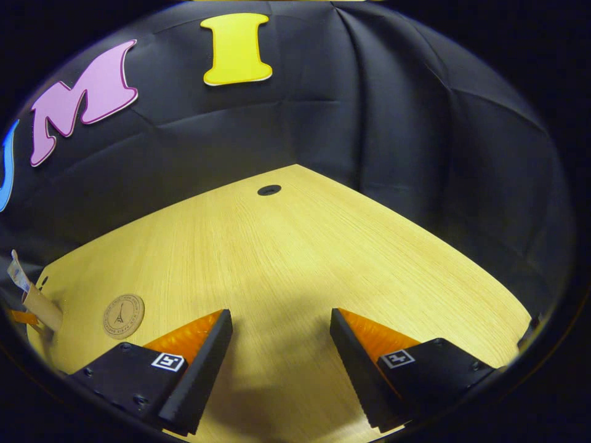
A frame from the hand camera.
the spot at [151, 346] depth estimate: 66 millimetres
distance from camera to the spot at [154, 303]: 179 millimetres
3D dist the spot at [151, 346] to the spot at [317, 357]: 119 millimetres
